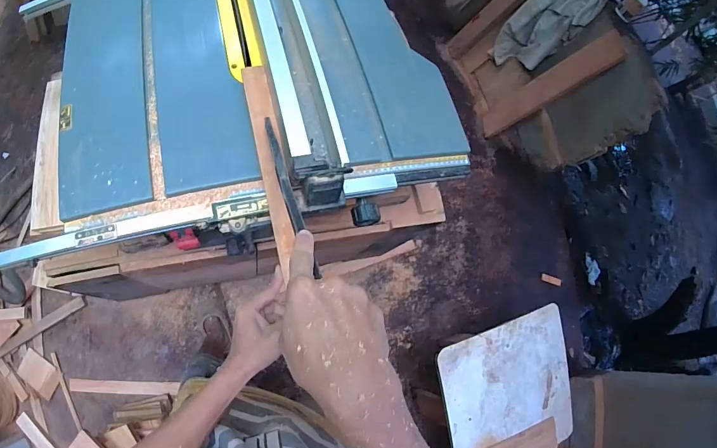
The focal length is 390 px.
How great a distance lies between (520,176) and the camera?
1.737 m

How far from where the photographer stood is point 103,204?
0.478m

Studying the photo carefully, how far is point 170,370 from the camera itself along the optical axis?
1.184 metres

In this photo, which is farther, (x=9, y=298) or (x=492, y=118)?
(x=492, y=118)

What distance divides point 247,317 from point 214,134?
0.277m

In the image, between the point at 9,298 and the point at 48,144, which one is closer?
the point at 48,144

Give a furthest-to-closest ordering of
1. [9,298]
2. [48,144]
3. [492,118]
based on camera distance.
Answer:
[492,118] > [9,298] > [48,144]

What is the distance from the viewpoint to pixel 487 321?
1541 millimetres

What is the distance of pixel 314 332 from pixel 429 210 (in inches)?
29.29

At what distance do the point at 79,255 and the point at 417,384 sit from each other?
1.257 m

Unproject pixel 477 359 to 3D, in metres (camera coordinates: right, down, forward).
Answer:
(0.364, 0.381, 1.064)

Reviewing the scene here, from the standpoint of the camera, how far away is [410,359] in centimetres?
142.6

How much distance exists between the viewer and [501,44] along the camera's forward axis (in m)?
1.591

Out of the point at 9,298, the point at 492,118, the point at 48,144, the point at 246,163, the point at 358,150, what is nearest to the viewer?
the point at 246,163

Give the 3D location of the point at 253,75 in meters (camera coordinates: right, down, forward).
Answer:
(-0.154, -0.238, 0.573)

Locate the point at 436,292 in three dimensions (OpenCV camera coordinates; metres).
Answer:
(0.310, 0.261, 1.505)

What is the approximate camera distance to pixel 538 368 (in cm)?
111.6

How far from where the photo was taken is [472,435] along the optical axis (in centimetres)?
101.4

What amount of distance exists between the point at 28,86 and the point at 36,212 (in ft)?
3.796

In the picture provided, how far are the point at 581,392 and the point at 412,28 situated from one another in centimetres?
181.9

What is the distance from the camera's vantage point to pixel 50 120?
0.680 m

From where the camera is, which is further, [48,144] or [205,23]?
[48,144]

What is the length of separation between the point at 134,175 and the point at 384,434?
0.484m
